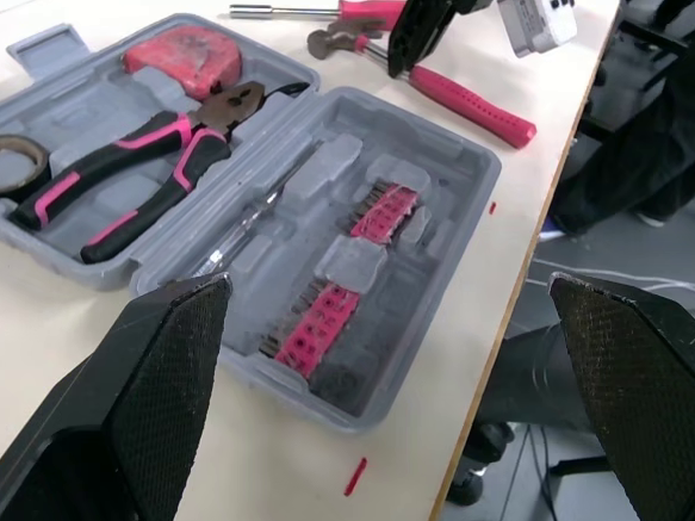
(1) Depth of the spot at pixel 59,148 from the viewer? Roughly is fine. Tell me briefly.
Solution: The estimated depth of the spot at pixel 59,148 from the camera is 25cm.
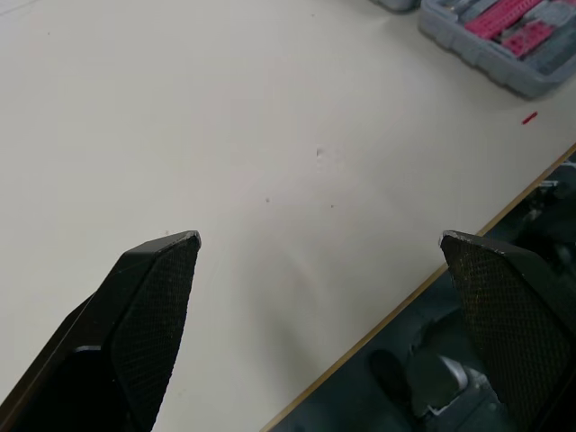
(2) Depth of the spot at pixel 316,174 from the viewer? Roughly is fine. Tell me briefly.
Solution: The estimated depth of the spot at pixel 316,174 from the camera is 22cm.
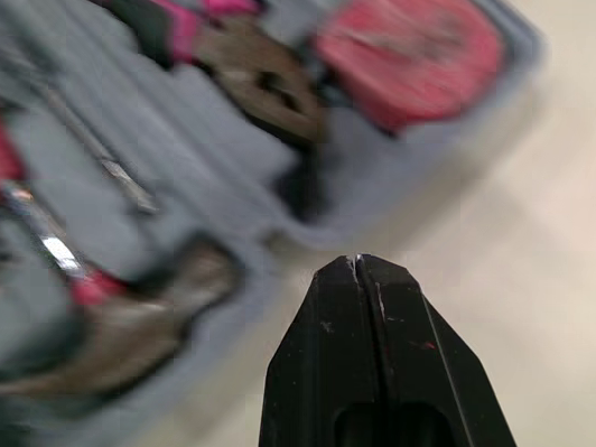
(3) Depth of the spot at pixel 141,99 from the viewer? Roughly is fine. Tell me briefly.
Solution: The estimated depth of the spot at pixel 141,99 from the camera is 15cm.
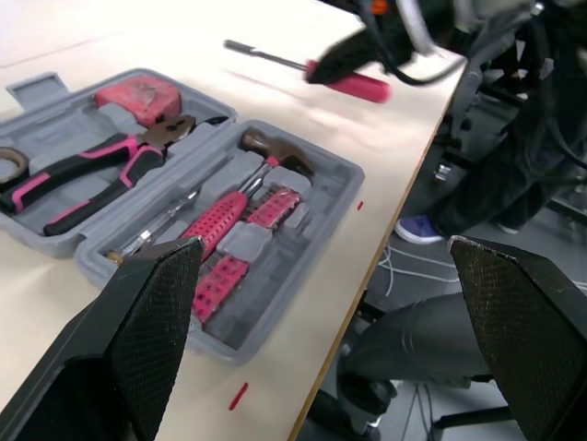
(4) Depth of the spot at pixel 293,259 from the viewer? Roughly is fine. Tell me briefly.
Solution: The estimated depth of the spot at pixel 293,259 from the camera is 25cm.
